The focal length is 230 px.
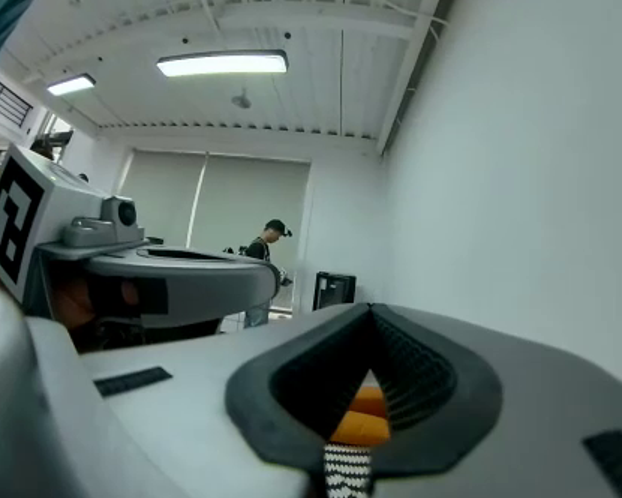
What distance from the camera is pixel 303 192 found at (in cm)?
300.3

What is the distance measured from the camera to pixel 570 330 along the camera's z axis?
0.935ft

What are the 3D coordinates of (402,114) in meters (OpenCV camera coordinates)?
(0.892, -1.368, 1.905)

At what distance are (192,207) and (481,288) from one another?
3570 millimetres

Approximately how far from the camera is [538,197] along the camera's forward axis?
1.232 ft

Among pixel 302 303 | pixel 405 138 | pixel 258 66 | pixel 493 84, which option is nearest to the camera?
pixel 493 84

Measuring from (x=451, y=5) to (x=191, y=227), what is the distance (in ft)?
12.334

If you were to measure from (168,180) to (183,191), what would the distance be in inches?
14.52

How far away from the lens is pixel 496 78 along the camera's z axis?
1.495 feet

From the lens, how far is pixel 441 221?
1034 mm

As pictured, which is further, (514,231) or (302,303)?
(302,303)

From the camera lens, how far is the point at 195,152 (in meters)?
3.225

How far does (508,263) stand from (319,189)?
2.529 m

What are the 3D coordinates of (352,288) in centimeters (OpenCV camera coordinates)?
(39.1, 39.0, 219.5)

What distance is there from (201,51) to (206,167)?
72.29 inches

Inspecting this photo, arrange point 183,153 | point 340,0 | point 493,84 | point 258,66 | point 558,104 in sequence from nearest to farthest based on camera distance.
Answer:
point 558,104
point 493,84
point 340,0
point 258,66
point 183,153

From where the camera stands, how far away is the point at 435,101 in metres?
1.057

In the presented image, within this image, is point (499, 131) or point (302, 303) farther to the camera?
point (302, 303)

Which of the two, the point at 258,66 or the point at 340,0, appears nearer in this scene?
the point at 340,0

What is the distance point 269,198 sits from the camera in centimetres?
308.2

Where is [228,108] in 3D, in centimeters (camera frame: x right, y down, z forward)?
(-111.6, -165.4, 250.7)

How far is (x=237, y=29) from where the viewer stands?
1.300m

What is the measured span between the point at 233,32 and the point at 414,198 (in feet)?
6.546
